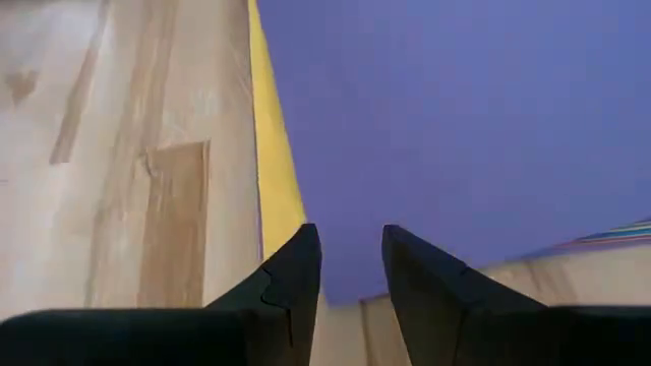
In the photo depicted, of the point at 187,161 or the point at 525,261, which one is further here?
the point at 187,161

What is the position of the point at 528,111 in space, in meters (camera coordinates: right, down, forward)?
(0.093, -0.034, 0.151)

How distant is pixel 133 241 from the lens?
0.531ft

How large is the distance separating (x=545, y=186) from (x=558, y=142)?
24mm

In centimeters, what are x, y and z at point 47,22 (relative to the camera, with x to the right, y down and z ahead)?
(-21.1, -12.3, 24.8)

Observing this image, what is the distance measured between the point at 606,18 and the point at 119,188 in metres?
0.270

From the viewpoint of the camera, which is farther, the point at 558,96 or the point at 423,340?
the point at 558,96

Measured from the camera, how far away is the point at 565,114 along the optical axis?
0.494ft

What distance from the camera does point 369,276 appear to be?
13.3 centimetres

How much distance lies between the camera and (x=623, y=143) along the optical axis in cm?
14.0

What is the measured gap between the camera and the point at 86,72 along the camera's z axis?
219 millimetres

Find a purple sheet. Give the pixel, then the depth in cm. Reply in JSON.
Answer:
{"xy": [459, 121], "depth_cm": 15.3}

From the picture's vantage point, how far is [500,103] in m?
0.154

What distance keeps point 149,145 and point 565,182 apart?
207 mm

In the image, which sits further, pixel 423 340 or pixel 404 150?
pixel 404 150

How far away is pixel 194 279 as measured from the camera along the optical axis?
0.488 ft

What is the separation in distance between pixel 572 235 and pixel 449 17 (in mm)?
127

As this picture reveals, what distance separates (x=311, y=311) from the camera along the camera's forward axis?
0.273ft
